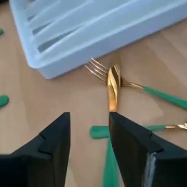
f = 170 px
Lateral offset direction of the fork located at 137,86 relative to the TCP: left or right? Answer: right
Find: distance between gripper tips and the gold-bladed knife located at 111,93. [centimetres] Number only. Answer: 15
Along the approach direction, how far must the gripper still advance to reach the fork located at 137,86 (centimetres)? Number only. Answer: 15
